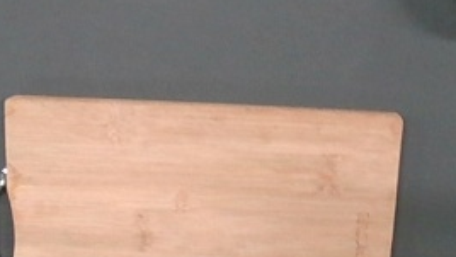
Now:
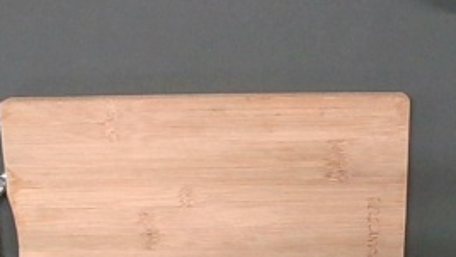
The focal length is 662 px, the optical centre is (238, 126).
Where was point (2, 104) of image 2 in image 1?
[8, 101]
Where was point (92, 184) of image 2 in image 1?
[91, 184]
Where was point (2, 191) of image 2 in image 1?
[2, 185]
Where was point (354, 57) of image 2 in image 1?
[352, 76]
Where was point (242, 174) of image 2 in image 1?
[237, 182]
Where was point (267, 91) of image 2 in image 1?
[267, 103]
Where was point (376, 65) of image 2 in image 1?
[373, 85]
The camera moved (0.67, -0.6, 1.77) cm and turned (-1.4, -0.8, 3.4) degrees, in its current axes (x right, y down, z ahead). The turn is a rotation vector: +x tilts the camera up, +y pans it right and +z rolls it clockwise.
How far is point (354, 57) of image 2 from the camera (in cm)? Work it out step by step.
Same point in image 1: (352, 76)
Lens distortion: small
Without the rotation = (352, 76) rotated by (1.4, 0.8, -3.4) degrees = (358, 53)
Parallax in x = 358 - 354 = 4 px, too small to triangulate
Depth: about 53.3 cm
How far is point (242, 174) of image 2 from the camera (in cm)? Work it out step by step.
Same point in image 1: (237, 182)
Lens distortion: small
Without the rotation = (237, 182) rotated by (1.4, 0.8, -3.4) degrees = (249, 165)
Parallax in y = 165 - 174 = -9 px, too small to triangulate
Depth: about 54.4 cm
